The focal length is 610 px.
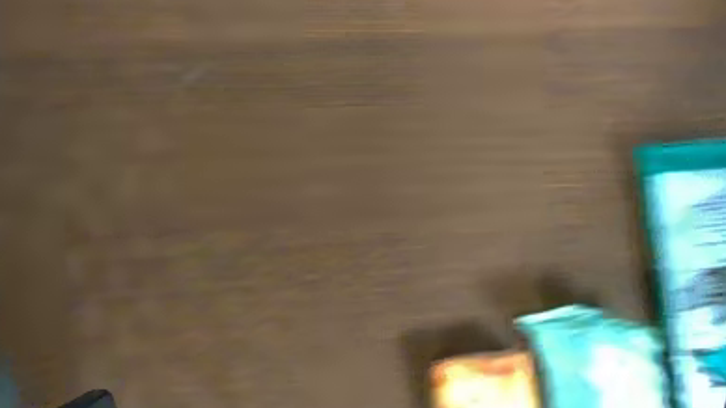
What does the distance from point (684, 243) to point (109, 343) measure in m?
0.345

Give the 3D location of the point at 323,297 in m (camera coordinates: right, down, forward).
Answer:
(-0.022, 0.056, 0.366)

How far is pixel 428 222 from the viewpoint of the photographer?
372mm

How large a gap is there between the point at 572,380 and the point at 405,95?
198 mm

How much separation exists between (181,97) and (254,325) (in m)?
0.144

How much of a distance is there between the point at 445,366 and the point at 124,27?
0.920ft

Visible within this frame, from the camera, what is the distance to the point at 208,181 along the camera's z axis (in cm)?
37.4

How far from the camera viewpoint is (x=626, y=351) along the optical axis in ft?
1.049

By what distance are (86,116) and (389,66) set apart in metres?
0.184

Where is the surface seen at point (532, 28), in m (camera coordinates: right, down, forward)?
(0.112, -0.115, 0.389)

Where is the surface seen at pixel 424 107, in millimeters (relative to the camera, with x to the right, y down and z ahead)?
(40, -61, 382)

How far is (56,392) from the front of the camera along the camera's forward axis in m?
0.357

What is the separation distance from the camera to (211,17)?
387 millimetres

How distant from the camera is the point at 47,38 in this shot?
1.259ft

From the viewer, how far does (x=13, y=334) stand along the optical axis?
36.1cm

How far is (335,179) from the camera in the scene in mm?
375

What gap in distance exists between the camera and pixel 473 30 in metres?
0.389

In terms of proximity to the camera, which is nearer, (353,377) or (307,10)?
(353,377)

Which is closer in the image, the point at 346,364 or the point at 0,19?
the point at 346,364

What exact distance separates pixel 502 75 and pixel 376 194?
113 mm
